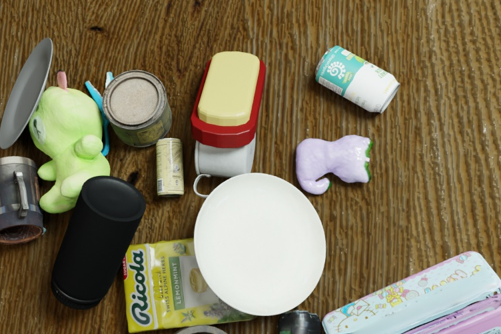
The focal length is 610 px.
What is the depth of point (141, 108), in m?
0.836
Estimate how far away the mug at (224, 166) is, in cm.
83.1
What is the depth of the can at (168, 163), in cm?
87.4
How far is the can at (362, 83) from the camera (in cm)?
81.1
